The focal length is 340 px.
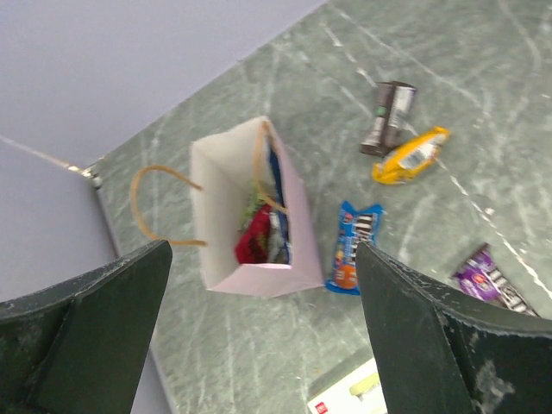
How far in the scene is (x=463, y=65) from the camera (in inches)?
19.43

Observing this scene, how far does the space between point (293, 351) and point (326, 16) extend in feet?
1.812

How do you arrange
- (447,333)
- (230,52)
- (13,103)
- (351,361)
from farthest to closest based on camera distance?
(230,52), (13,103), (351,361), (447,333)

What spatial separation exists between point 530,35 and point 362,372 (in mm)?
517

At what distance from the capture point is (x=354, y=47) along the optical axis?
0.557 m

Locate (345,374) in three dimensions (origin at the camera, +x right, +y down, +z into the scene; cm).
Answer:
(8.5, 20.1, 40.7)

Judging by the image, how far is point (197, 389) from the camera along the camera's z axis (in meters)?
0.483

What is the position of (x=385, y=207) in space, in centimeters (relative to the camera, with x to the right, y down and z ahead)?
(15.4, -0.2, 47.3)

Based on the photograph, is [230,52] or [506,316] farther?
[230,52]

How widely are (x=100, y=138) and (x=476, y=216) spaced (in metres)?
0.637

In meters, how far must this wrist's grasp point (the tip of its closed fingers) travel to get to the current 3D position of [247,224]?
0.288

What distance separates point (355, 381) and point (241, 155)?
295 mm

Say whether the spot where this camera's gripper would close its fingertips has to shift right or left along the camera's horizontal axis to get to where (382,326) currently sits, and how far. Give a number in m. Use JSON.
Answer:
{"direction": "right", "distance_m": 0.034}

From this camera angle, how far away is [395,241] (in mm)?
457

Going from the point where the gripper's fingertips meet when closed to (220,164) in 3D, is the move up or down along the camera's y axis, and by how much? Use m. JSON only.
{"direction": "up", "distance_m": 0.071}

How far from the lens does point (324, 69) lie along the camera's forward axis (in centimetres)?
56.3

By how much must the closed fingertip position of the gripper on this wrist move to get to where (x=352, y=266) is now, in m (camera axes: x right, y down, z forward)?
(0.099, 0.056, 0.290)

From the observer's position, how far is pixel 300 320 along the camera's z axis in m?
0.466

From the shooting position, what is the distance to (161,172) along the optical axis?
60.6cm

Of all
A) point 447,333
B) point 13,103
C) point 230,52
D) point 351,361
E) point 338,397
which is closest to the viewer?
point 447,333

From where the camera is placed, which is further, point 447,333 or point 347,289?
point 347,289

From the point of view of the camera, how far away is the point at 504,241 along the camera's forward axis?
1.371 feet

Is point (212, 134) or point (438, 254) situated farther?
point (212, 134)

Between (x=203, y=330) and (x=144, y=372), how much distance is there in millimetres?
110

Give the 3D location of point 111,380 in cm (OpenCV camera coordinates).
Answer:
(-4.8, 5.0, 9.8)

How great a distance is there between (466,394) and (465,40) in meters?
0.581

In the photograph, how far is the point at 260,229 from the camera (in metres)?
0.420
